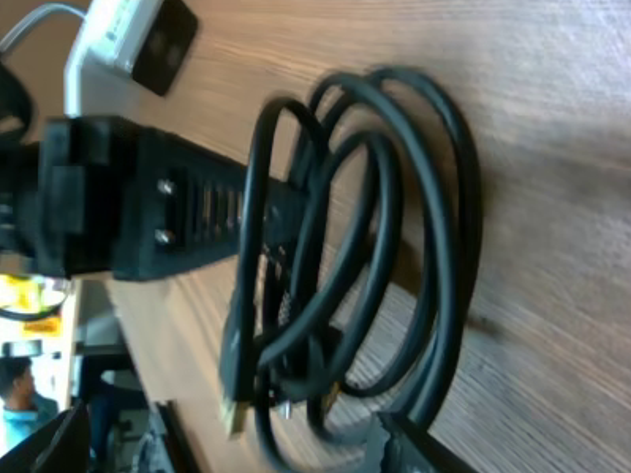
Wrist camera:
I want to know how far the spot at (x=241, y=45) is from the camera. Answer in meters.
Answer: 0.408
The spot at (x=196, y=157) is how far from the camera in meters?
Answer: 0.209
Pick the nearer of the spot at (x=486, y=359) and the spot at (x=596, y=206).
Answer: spot at (x=596, y=206)
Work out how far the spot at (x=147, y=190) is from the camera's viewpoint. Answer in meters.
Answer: 0.205
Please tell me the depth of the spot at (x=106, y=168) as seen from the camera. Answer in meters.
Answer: 0.195
